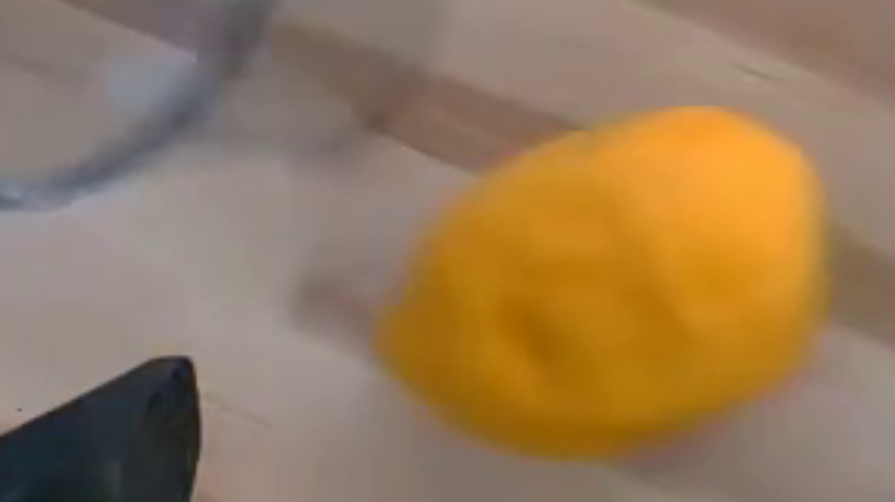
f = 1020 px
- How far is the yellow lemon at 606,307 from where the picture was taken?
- approx. 0.16 meters
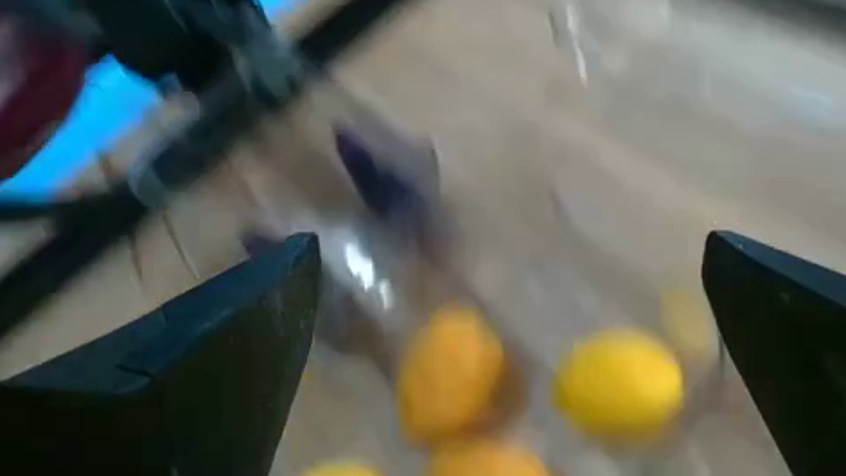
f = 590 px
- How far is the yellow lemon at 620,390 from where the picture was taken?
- approx. 0.29 meters
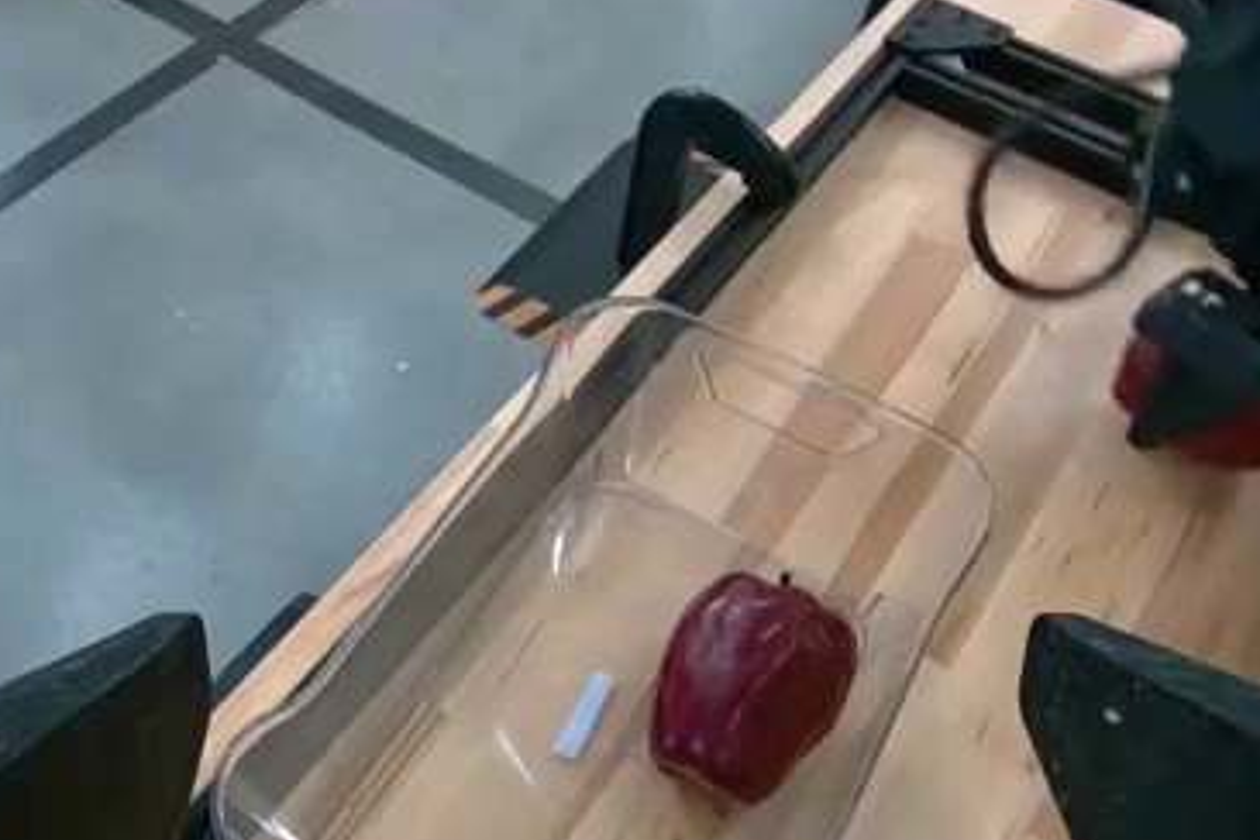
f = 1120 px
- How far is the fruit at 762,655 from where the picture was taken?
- approx. 0.37 meters
